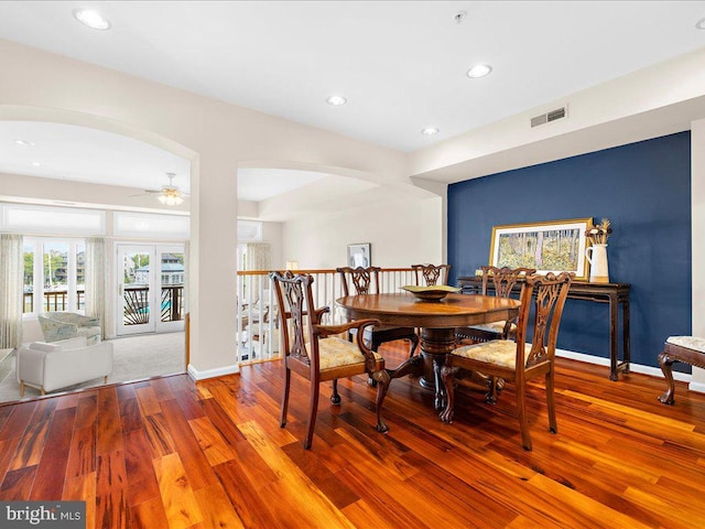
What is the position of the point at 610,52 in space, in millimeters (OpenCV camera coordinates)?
(1898, -1558, 2463)

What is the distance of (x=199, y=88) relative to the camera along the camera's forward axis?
9.82 ft

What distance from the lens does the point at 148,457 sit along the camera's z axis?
1.87 m

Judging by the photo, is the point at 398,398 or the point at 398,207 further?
the point at 398,207

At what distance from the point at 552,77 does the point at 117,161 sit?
5.74m

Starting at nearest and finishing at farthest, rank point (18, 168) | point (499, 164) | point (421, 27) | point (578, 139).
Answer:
point (421, 27), point (578, 139), point (499, 164), point (18, 168)

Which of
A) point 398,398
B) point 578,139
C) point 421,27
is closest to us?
point 421,27

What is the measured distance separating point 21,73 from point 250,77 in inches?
61.5

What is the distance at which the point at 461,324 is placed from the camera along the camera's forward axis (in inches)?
81.7

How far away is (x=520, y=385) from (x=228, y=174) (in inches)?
118

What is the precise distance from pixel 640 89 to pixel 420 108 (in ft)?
5.82

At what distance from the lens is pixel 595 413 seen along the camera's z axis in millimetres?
2412

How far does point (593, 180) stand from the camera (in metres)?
3.67

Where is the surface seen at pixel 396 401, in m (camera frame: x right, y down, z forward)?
(0.34, 1.07, 2.62)

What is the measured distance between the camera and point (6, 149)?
4.54 meters

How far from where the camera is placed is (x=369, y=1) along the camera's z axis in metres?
2.02

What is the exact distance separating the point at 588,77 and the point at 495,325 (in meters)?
2.24

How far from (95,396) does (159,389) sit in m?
0.46

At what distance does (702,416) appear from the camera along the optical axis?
237 cm

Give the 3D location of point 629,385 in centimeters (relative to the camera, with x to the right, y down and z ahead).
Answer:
(247, 108, 299)

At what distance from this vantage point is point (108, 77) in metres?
2.67

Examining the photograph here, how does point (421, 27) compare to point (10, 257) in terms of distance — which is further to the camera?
point (10, 257)

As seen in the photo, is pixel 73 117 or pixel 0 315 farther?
pixel 0 315
